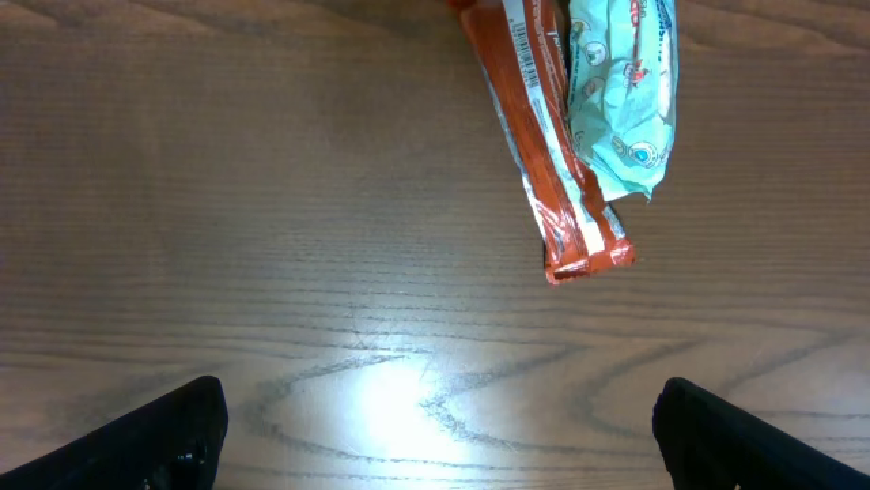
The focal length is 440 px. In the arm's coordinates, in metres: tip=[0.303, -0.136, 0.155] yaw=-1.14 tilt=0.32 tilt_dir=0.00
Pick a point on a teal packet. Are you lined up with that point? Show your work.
Teal packet: at (624, 94)
Spot straight below the gripper: (398, 256)
Gap right in the picture: about 0.106 m
Gap up in the picture: about 0.087 m
Picture right, in the arm's axes = (cos(yaw), sin(yaw)) = (cos(-1.14), sin(-1.14)) = (0.418, -0.909)
Picture up, in the arm's axes = (-sin(yaw), cos(yaw)) = (0.909, 0.418)
Move = gap right * picture right + gap up * picture up = 0.106 * (0.418, -0.909) + 0.087 * (0.909, 0.418) = (0.123, -0.060) m
New position = tip + move = (0.303, -0.136) + (0.123, -0.060) = (0.426, -0.196) m
Length of the move = sqrt(0.123^2 + (-0.060)^2) = 0.137 m
Lined up (within 0.02 m)? 0.137 >= 0.02, so no
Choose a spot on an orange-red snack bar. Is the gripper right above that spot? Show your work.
Orange-red snack bar: at (545, 150)
Spot straight below the gripper: (398, 256)
Gap right in the picture: about 0.075 m
Gap up in the picture: about 0.060 m
Picture right, in the arm's axes = (cos(yaw), sin(yaw)) = (cos(-1.14), sin(-1.14)) = (0.418, -0.909)
Picture up, in the arm's axes = (-sin(yaw), cos(yaw)) = (0.909, 0.418)
Move = gap right * picture right + gap up * picture up = 0.075 * (0.418, -0.909) + 0.060 * (0.909, 0.418) = (0.086, -0.043) m
New position = tip + move = (0.303, -0.136) + (0.086, -0.043) = (0.389, -0.179) m
Length of the move = sqrt(0.086^2 + (-0.043)^2) = 0.096 m
Lined up (within 0.02 m)? 0.096 >= 0.02, so no
